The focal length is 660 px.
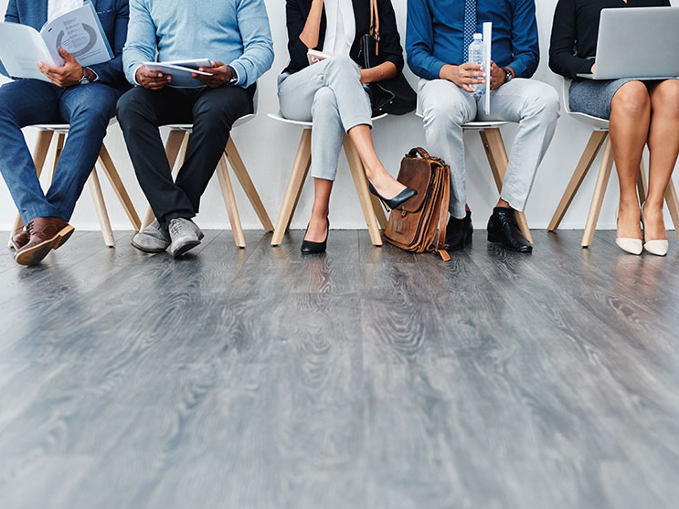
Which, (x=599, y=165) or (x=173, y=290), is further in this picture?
(x=599, y=165)

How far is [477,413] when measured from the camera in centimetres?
80

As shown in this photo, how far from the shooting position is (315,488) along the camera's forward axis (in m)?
0.64

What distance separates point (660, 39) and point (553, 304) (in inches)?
40.5

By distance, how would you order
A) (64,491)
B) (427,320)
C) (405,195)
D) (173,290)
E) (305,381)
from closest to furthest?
(64,491)
(305,381)
(427,320)
(173,290)
(405,195)

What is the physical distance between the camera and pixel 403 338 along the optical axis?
43.8 inches

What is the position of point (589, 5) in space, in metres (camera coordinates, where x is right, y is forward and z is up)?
(0.86, 2.26, 0.86)

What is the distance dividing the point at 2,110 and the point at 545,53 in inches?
75.0

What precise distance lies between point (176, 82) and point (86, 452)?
1.53 meters

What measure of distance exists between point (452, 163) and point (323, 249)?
0.48 metres

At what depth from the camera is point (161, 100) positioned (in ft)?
6.60

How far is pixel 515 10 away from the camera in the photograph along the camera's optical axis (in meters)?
2.27

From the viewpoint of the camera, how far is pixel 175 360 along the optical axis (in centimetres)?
101

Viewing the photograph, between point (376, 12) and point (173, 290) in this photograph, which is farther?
point (376, 12)

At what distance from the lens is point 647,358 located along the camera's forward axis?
1.00 meters

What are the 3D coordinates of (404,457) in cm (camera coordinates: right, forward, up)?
(7, 69, -21)

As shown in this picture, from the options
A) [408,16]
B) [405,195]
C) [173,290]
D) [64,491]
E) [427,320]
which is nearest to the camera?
[64,491]

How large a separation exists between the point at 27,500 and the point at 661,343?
0.95 meters

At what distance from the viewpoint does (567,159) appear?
102 inches

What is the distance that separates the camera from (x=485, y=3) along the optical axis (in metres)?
2.23

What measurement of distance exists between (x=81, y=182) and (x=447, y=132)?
111cm

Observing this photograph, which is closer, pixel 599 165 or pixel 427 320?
pixel 427 320

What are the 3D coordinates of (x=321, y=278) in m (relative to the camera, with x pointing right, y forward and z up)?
(-0.04, 1.62, -0.06)
